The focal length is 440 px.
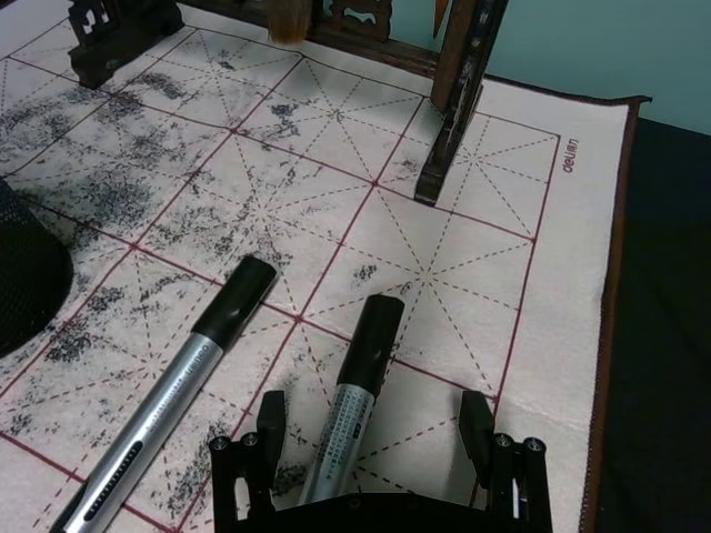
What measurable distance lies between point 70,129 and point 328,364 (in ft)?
0.761

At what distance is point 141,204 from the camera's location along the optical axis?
24.7cm

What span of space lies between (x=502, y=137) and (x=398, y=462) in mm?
220

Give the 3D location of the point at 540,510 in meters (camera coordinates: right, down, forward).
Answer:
(0.052, 0.069, 0.122)

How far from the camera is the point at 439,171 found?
0.803 feet

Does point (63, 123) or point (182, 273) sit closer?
point (182, 273)

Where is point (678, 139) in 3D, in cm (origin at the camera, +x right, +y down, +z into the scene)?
(22.2, -8.8, 29.8)

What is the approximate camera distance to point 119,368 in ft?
0.641

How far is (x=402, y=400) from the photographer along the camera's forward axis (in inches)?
7.58

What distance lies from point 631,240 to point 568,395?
4.24 inches

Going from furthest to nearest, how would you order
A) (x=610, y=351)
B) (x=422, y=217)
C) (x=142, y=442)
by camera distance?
(x=422, y=217), (x=610, y=351), (x=142, y=442)

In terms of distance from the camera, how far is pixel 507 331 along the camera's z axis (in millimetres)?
212

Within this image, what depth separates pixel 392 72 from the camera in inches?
12.97

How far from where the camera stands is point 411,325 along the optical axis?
8.38 inches

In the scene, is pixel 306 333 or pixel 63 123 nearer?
pixel 306 333

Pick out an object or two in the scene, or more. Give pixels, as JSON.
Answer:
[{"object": "water-based marker", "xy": [358, 372]}]

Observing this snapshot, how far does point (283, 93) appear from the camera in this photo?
1.012 feet

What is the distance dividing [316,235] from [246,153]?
0.078 metres
